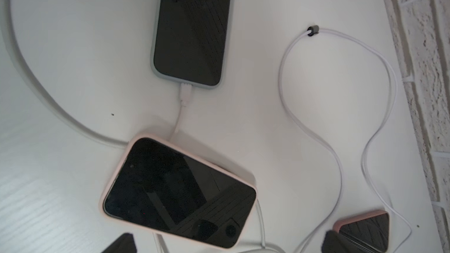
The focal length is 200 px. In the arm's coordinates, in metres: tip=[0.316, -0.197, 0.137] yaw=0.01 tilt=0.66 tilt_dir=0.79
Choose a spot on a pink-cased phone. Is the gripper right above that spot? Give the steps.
Pink-cased phone: pixel (138, 136)
Spot straight below the gripper: (176, 177)
Gap right in the picture ≈ -0.034 m
Gap up in the picture ≈ 0.039 m
Picture right, in the arm's axes = (cos(yaw), sin(yaw)) = (cos(0.01), sin(0.01)) = (1.000, 0.010)
Picture up, in the arm's axes = (-sin(yaw), cos(yaw)) = (-0.010, 1.000)
Move = gap right · picture right + gap up · picture up = -0.034 · (1.000, 0.010) + 0.039 · (-0.010, 1.000) = (-0.034, 0.039) m
Goal = tip + move = (0.316, -0.197) + (-0.034, 0.039) = (0.282, -0.158) m
Distance to move = √((-0.034)² + 0.039²) = 0.052 m
Lined up (within 0.02 m)? 0.052 ≥ 0.02, so no
